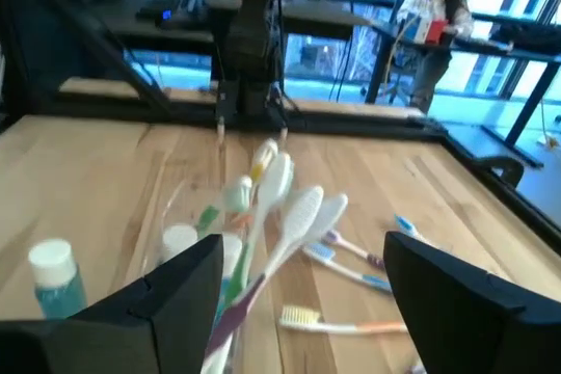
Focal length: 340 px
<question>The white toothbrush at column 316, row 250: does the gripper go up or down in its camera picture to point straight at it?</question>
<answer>Down.</answer>
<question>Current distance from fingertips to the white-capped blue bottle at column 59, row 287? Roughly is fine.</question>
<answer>Around 7 inches.</answer>
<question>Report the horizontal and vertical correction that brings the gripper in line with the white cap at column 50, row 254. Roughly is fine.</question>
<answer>6 inches left, then 2 inches down.</answer>
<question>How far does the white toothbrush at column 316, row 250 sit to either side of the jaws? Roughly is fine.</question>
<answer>1 inch right.</answer>
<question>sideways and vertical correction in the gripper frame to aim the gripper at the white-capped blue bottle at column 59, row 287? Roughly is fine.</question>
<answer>It's 6 inches left and 3 inches down in the gripper's frame.</answer>
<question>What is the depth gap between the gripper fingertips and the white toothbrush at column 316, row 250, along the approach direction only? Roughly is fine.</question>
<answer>Around 8 inches.</answer>
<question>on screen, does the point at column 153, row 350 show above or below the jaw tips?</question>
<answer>The point at column 153, row 350 appears below the jaw tips in the photo.</answer>
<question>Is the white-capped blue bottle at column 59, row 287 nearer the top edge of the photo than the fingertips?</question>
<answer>No.</answer>
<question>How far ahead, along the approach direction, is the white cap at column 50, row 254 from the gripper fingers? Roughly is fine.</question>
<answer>Around 3 inches.</answer>
